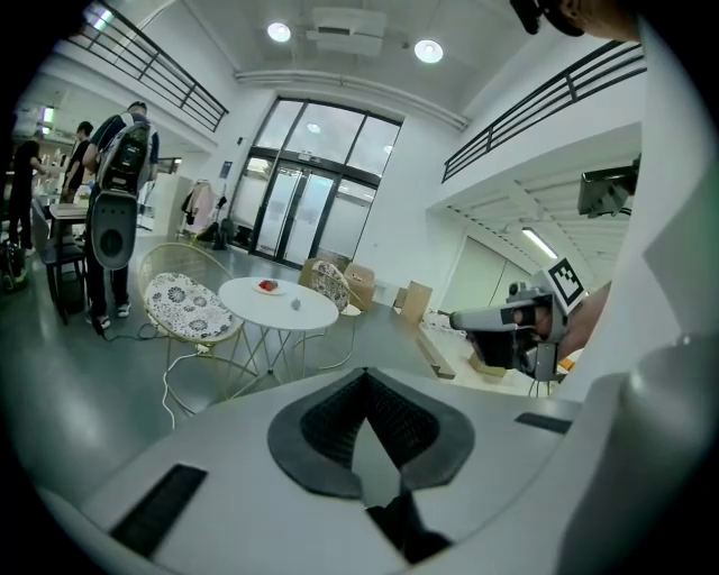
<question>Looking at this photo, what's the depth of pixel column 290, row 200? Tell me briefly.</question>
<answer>About 3.7 metres.</answer>
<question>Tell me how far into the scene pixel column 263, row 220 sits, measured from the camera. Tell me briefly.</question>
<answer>Approximately 3.8 metres.</answer>
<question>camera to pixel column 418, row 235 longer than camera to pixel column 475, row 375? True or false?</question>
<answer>True</answer>
